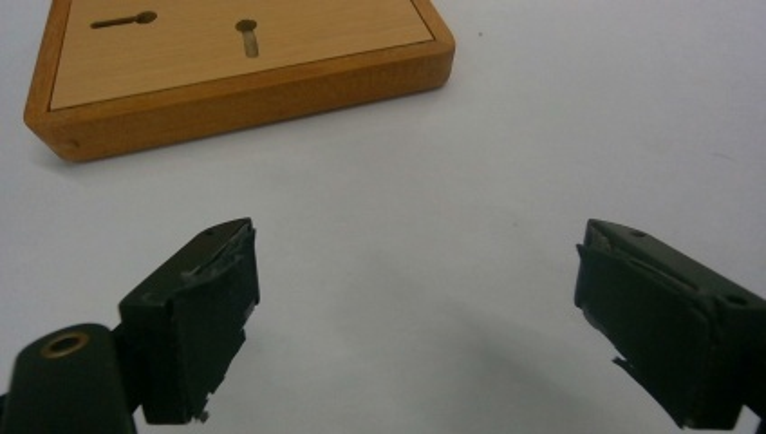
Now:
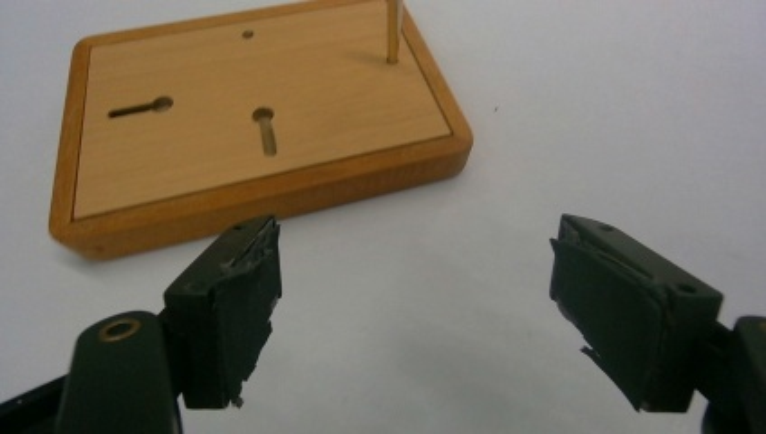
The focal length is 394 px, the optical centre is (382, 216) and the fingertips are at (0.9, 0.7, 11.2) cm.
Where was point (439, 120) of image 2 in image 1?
[422, 28]
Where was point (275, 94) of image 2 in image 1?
[259, 9]
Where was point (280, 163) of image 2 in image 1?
[262, 63]
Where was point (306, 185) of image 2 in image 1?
[287, 81]
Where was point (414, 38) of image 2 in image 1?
out of view
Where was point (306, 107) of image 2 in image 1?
[289, 19]
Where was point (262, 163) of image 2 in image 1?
[244, 63]
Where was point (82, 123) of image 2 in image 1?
[64, 32]
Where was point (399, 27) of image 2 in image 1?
out of view
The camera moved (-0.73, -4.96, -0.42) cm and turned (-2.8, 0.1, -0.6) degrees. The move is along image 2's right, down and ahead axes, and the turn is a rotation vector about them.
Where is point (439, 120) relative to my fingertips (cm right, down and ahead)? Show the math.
In image 1: (422, 28)
Lens distortion: small
With the camera's turn undone = (422, 28) rotated by (2.8, -0.1, 0.6) degrees = (424, 4)
Disparity in y = 4 - 120 = -116 px
Pixels from centre = 4 - 216 = -212 px
Depth = (focal length · move down - pixels from centre · move ahead) / disparity = (394 · (-4.96) - (-212) · (-0.42)) / (-116) = (-1954.24 - 89.04) / (-116) = -2043.28 / (-116) = 17.6 cm
Right of the camera = (x - centre x) · depth / focal length = (439 - 382) · 17.6 / 394 = 2.5 cm
Down from the camera = (y - centre y) · depth / focal length = (120 - 216) · 17.6 / 394 = -4.3 cm
From the fingertips = (right, down, depth) - fingertips = (2.5, -4.3, 17.6) - (0.9, 0.7, 11.2) = (1.6, -5.0, 6.4) cm
Is that point where the fingertips would close? no
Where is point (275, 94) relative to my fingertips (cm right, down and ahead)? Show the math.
In image 1: (259, 9)
Lens distortion: small
With the camera's turn undone = (259, 9) rotated by (2.8, -0.1, 0.6) degrees = (257, -18)
Disparity in y = -18 - 94 = -112 px
Pixels from centre = -18 - 216 = -234 px
Depth = (focal length · move down - pixels from centre · move ahead) / disparity = (394 · (-4.96) - (-234) · (-0.42)) / (-112) = (-1954.24 - 98.28) / (-112) = -2052.52 / (-112) = 18.3 cm
Right of the camera = (x - centre x) · depth / focal length = (275 - 382) · 18.3 / 394 = -5.0 cm
Down from the camera = (y - centre y) · depth / focal length = (94 - 216) · 18.3 / 394 = -5.7 cm
From the fingertips = (right, down, depth) - fingertips = (-5.0, -5.7, 18.3) - (0.9, 0.7, 11.2) = (-5.9, -6.4, 7.1) cm
Is that point where the fingertips would close? no
